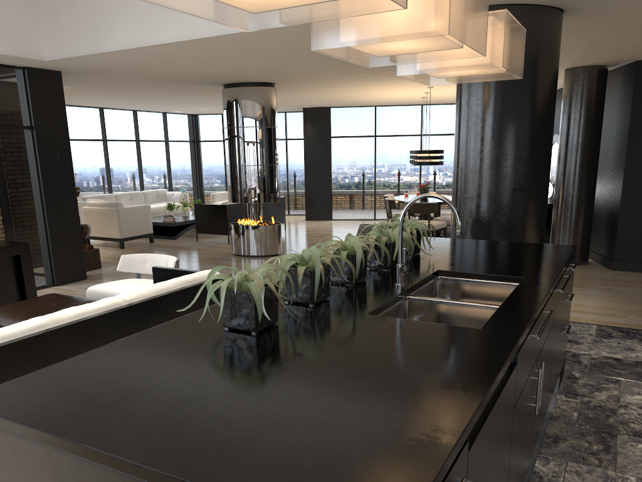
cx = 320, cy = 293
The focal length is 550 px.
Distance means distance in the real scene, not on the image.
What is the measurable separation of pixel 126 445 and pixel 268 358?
558mm

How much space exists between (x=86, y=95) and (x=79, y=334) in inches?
322

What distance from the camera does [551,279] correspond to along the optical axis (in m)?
2.58

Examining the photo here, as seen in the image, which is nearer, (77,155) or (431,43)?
(431,43)

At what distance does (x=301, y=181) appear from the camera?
596 inches

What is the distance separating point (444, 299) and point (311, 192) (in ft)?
38.7

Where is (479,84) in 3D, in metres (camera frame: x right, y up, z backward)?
(1.27, 1.67, -4.42)

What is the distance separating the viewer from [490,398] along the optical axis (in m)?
1.52

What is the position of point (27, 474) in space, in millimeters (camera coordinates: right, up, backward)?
(-693, -426, -1305)

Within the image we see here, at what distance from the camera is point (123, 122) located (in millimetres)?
13031

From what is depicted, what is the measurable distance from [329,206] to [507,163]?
9.54m

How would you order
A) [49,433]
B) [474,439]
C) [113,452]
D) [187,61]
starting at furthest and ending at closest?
[187,61], [474,439], [49,433], [113,452]

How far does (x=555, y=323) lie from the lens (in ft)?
9.14

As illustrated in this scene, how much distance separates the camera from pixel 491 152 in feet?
14.8

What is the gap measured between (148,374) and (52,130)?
669 cm

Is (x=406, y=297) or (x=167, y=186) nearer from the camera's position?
(x=406, y=297)

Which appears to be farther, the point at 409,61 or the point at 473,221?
the point at 473,221

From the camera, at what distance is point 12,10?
594 cm

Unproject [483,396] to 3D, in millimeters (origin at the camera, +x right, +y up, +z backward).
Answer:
(401, -254, -1366)

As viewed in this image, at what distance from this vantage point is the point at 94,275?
8039mm

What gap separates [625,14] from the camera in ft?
15.2

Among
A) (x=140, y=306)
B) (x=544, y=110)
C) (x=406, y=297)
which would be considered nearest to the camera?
(x=406, y=297)

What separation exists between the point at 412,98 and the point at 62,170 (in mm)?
7266
